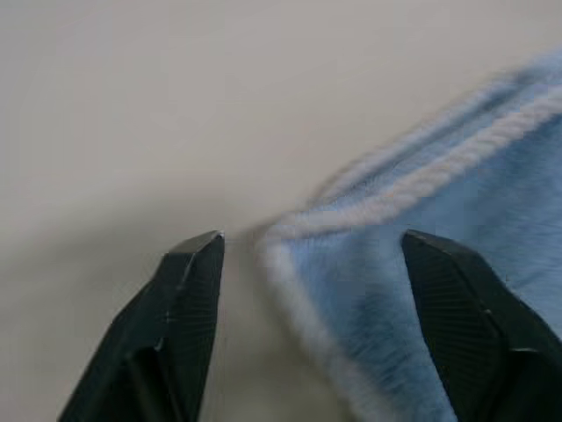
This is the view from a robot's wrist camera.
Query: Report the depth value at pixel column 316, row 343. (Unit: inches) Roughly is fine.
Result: The camera is 4 inches from pixel column 316, row 343.
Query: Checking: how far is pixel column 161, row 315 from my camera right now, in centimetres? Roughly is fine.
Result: Looks like 6 centimetres.
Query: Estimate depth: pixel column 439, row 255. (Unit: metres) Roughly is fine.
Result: That's 0.08 metres.
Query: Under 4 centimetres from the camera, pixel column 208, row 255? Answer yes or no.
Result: No
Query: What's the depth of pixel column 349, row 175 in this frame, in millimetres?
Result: Pixel column 349, row 175 sits about 131 millimetres away.
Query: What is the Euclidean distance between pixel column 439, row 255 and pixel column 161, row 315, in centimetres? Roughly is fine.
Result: The distance is about 6 centimetres.
